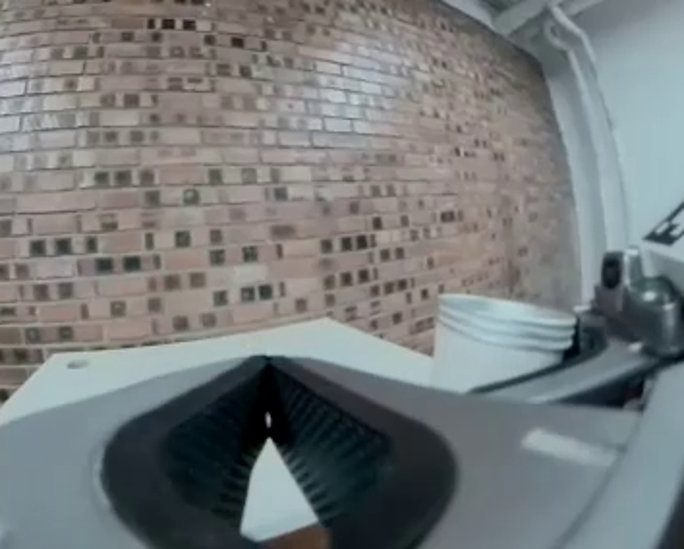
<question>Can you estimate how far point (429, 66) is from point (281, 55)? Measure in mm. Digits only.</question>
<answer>780</answer>
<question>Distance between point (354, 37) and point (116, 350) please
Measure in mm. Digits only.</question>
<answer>1357</answer>
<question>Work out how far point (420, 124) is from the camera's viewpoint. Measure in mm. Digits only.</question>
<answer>1135</answer>
